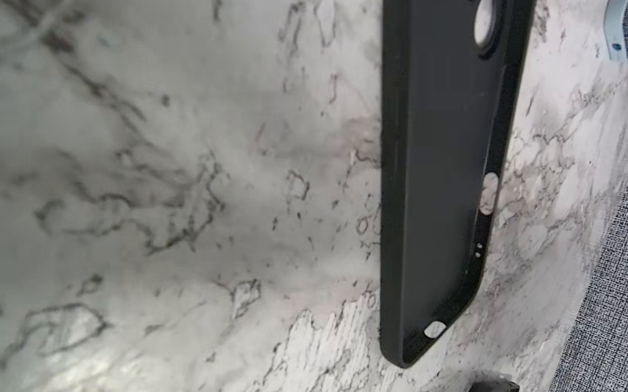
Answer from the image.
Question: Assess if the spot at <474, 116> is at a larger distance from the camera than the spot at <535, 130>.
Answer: no

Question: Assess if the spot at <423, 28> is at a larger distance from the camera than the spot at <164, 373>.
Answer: yes

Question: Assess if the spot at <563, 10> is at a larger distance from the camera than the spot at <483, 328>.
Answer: no

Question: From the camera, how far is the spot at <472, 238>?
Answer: roughly 18.9 centimeters

